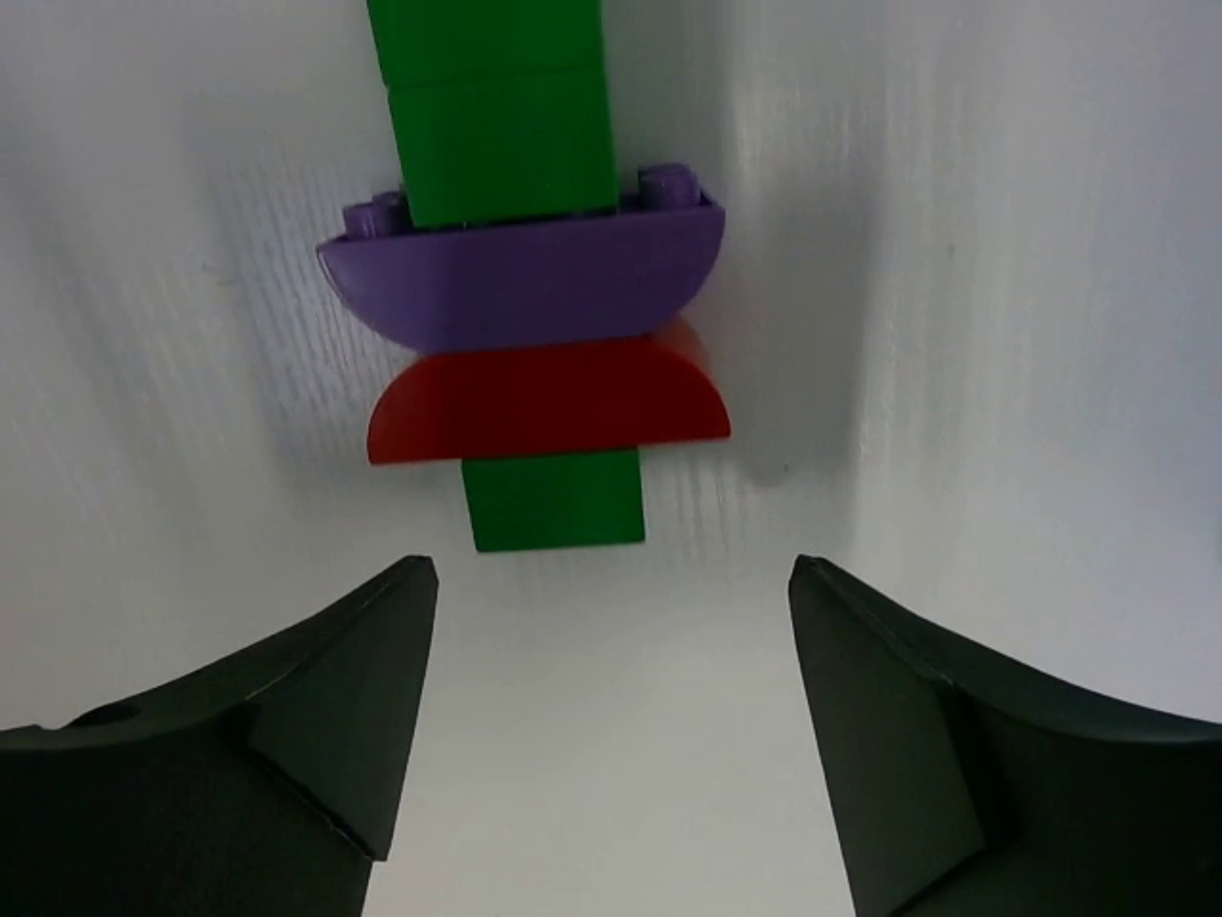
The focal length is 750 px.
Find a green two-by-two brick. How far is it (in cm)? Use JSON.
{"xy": [493, 81], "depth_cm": 10.4}
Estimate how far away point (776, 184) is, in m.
0.138
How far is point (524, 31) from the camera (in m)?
0.101
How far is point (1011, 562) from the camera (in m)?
0.176
